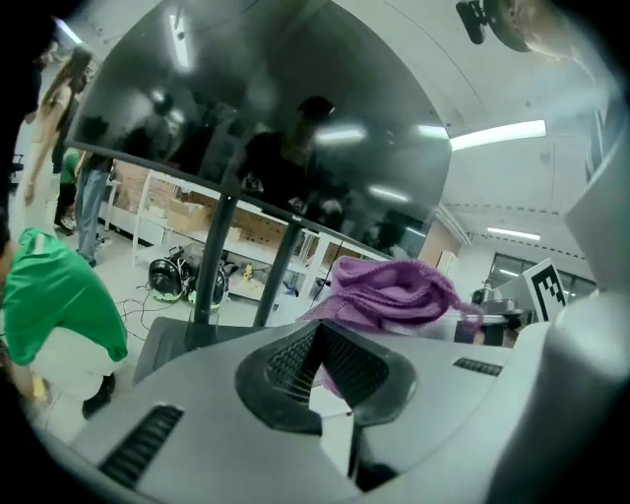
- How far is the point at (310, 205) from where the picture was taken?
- Roughly 313mm
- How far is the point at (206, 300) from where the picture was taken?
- Roughly 348mm
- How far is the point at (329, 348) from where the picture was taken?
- Roughly 92mm
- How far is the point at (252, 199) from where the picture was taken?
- Roughly 263mm
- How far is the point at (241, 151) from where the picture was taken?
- Roughly 227mm
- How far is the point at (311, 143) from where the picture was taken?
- Roughly 273mm
